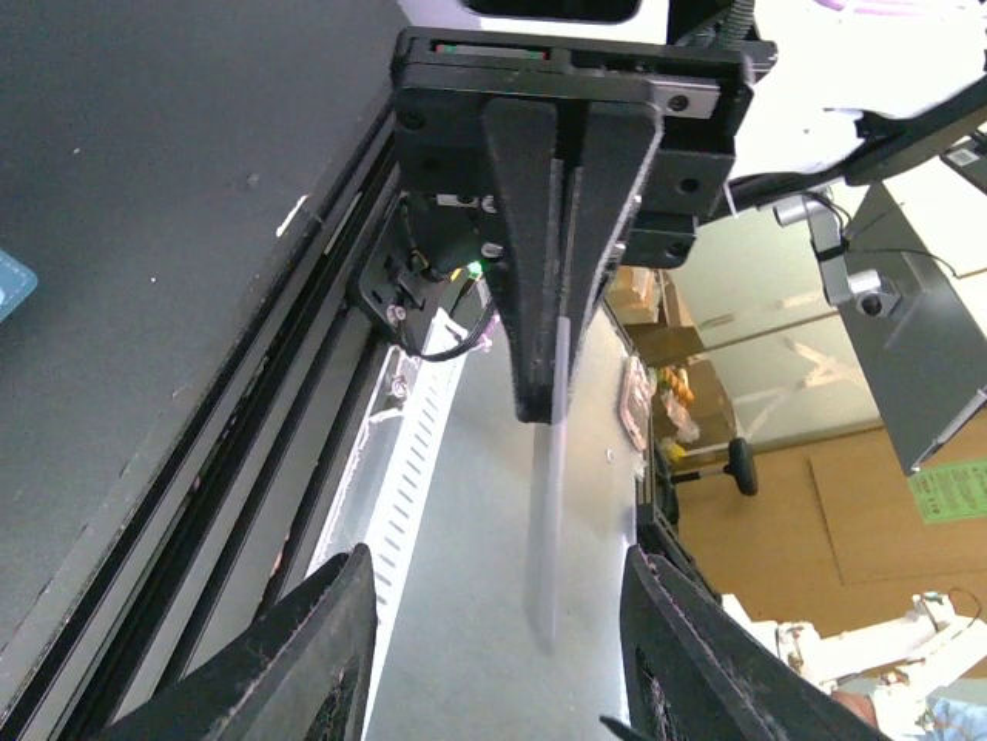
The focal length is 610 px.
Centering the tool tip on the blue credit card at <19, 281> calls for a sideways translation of 17.2 cm to the left.
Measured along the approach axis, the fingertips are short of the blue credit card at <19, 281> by 13.2 cm.
